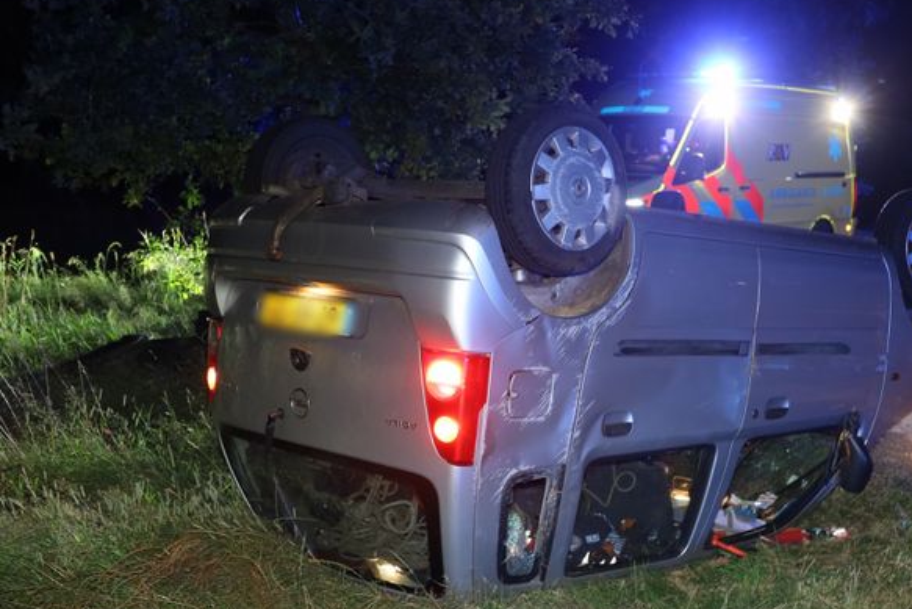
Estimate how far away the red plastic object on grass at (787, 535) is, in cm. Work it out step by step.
Edge pixels: (770, 536), (810, 535)
Real size ≈ 18.5 cm
Apparent size = sqrt((810 - 770)^2 + (536 - 535)^2) = 40 px
Focal length ≈ 1240 px
Distance from the camera = focal length * real size / apparent size = 1240 * 18.5 / 40 = 573.5 cm
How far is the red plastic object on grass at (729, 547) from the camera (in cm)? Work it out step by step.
Edge pixels: (710, 537), (746, 557)
Real size ≈ 17.6 cm
Apparent size = sqrt((746 - 710)^2 + (557 - 537)^2) = 41 px
Distance from the camera = focal length * real size / apparent size = 1240 * 17.6 / 41 = 532.3 cm
